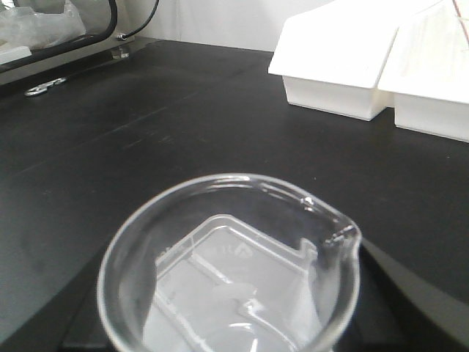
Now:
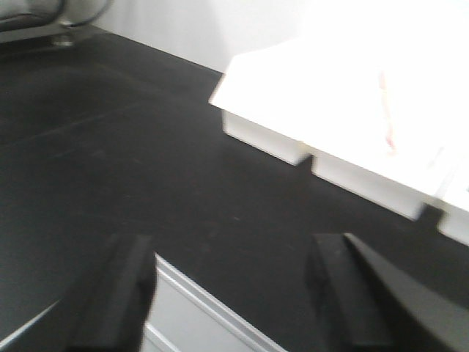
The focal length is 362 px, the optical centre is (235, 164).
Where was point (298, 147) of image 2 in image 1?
[372, 96]
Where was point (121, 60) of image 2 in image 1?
[175, 60]
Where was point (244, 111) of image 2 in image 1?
[306, 72]
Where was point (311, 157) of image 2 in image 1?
[388, 108]
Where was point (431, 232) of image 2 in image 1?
out of view
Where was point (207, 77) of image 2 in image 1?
[259, 58]
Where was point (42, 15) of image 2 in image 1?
[98, 31]
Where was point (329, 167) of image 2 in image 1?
[412, 112]
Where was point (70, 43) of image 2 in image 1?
[127, 55]
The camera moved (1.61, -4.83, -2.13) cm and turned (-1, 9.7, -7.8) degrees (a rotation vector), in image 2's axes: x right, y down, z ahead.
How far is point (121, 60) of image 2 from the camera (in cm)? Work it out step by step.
In image 1: (175, 60)
Lens distortion: small
With the camera's turn undone = (175, 60) rotated by (1, -9.7, 7.8) degrees = (125, 37)
Parallax in y = 37 - 60 = -23 px
Pixels from centre = 37 - 164 = -127 px
Depth = (focal length × move down - pixels from centre × move ahead) / parallax = (362 × (-4.83) - (-127) × (-2.13)) / (-23) = (-1748.46 - 270.51) / (-23) = -2018.97 / (-23) = 87.8 cm
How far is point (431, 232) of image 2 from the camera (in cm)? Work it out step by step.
In image 1: out of view, so can't triangulate
Depth by eye ≈ 42.4 cm
